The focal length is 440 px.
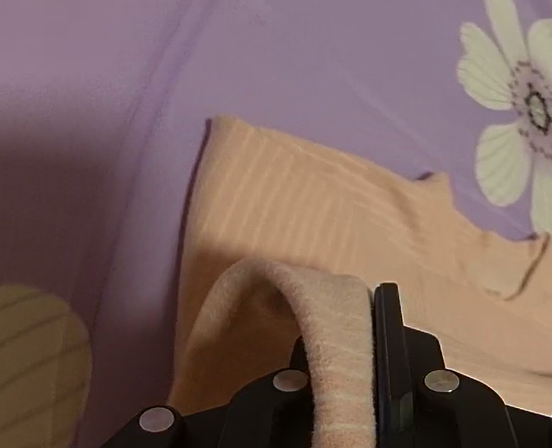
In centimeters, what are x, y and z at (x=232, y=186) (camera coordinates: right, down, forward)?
(-1.5, -1.3, 15.3)

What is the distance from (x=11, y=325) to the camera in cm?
11.2

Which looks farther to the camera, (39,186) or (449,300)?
(449,300)

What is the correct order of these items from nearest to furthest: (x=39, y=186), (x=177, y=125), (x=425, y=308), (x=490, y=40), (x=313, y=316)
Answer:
(x=313, y=316) < (x=39, y=186) < (x=177, y=125) < (x=425, y=308) < (x=490, y=40)

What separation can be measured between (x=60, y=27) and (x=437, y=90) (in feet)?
0.696

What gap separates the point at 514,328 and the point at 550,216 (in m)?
0.127

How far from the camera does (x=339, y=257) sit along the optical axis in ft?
0.559

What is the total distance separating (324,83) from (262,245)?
8.8 cm

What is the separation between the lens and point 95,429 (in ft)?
0.392

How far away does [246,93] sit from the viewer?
172 mm

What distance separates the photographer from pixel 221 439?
0.242 feet

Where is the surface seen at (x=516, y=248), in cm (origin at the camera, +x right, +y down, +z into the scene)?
(15.6, 1.9, 25.5)

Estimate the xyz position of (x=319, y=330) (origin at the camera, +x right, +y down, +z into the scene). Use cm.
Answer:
(0.9, 2.4, 9.6)

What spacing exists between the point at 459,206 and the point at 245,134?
5.71 inches

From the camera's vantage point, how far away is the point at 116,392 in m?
0.126

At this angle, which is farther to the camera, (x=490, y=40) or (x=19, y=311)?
(x=490, y=40)

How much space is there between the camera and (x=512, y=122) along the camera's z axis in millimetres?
293

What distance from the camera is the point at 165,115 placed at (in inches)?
5.97

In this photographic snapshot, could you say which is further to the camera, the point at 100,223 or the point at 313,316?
the point at 100,223

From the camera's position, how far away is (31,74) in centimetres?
12.5

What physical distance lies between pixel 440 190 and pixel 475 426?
0.165 m

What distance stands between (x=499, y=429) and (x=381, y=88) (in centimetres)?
18.8

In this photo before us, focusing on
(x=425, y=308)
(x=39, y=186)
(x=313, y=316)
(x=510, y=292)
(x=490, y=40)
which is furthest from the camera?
(x=490, y=40)
